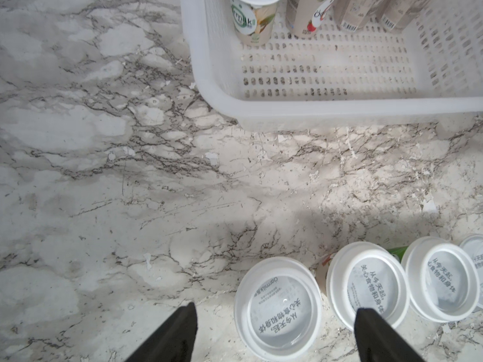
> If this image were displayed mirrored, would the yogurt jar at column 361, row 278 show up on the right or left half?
left
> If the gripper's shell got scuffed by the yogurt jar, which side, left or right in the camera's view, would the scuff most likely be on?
right
